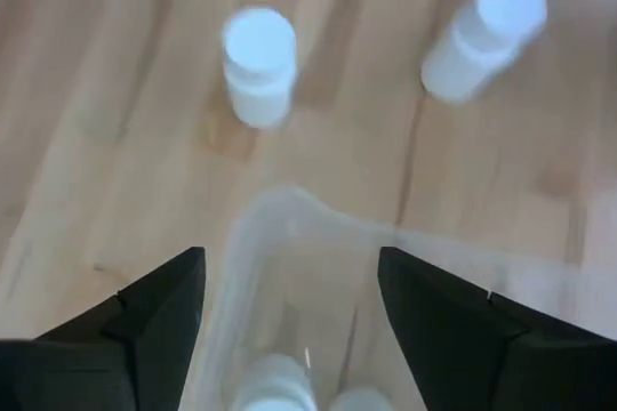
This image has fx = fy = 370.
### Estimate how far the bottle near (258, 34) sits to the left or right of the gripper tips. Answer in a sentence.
Relative to the jaws, the side-to-side position of the bottle near (258, 34) is 13 mm to the left.

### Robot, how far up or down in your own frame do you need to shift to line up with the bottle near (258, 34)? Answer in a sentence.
Seen from the wrist camera, the bottle near (258, 34) sits off the gripper axis vertically, at 70 mm up.

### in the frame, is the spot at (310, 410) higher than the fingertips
No.

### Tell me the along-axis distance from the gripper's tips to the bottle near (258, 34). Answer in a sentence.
Along the tool axis, the bottle near (258, 34) sits beyond the tool tip by 107 mm.

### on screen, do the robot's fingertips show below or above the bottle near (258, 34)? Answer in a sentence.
The robot's fingertips appear below the bottle near (258, 34) in the 2D image.

